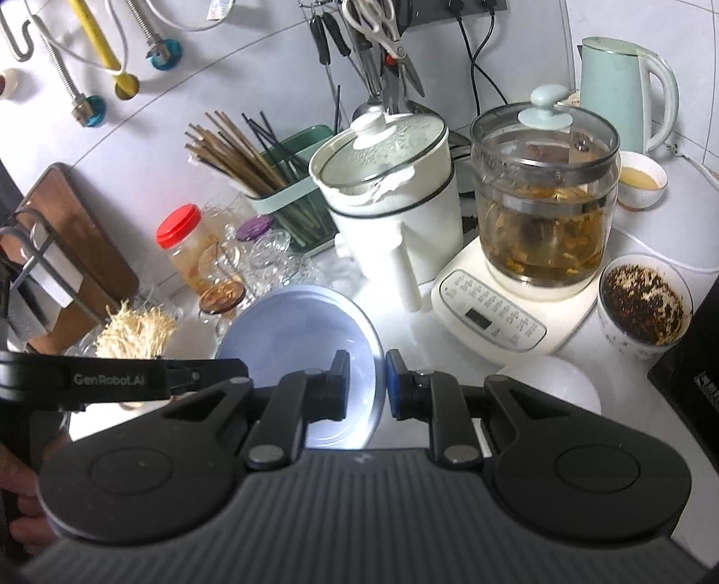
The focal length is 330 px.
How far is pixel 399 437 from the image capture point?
1.028 ft

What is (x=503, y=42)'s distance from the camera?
1.712 feet

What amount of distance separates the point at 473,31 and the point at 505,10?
110 millimetres

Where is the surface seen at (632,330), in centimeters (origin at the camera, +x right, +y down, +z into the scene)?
(29.7, 6.0, 27.7)

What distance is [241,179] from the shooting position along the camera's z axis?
438 mm

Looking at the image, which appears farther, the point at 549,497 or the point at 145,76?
the point at 145,76

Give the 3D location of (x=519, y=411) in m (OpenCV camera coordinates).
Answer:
(0.037, 0.032, 0.068)

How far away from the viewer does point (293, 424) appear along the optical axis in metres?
0.067

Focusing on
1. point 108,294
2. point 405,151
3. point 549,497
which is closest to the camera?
point 549,497

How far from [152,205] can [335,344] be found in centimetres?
50.7

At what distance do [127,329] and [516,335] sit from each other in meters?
0.524

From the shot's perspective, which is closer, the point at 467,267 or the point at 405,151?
the point at 405,151

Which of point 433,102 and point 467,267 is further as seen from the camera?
point 433,102

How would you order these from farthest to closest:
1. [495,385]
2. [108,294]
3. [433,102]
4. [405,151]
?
[433,102], [108,294], [405,151], [495,385]

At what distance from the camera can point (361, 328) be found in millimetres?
154

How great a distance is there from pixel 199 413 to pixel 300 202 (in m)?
0.451

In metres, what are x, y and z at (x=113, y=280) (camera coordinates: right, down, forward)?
(-0.449, 0.007, 0.471)

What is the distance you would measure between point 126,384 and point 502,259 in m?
0.333

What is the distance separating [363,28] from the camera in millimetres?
342

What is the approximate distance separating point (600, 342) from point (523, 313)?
0.341 ft

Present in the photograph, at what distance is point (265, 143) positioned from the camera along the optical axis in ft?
1.560

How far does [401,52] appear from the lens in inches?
15.26

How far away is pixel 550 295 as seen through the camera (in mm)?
312
